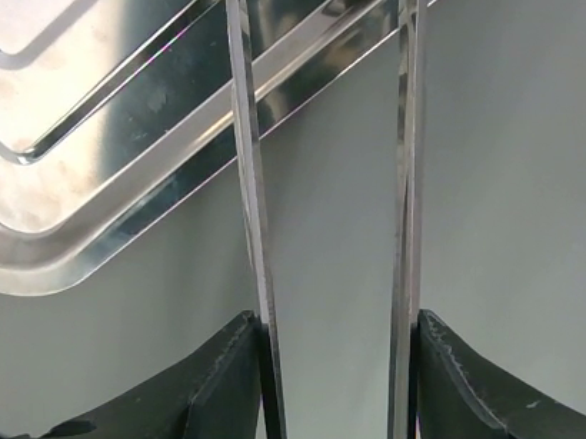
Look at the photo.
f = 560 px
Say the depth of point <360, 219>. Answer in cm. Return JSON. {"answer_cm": 20.5}
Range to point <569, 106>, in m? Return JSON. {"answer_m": 0.188}
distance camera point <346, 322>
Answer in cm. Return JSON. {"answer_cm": 22.0}
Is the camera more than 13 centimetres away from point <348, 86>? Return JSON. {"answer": true}
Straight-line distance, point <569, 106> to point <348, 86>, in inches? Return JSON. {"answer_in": 3.0}
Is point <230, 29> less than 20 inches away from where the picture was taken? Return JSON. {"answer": true}
